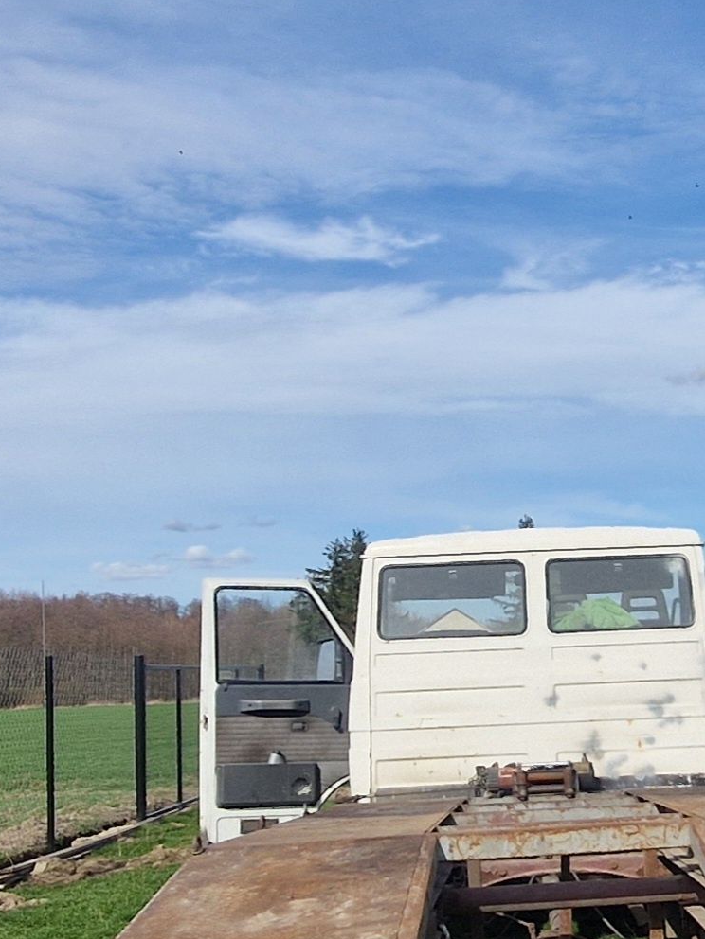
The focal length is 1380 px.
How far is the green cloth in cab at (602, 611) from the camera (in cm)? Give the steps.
Edge pixels: (554, 626), (640, 623)
Real span ≈ 42.7 cm
Span in pixels = √((640 - 554)² + (626 - 623)²) = 86 px
Distance = focal length · real span / span in pixels = 1380 · 42.7 / 86 = 685.2 cm
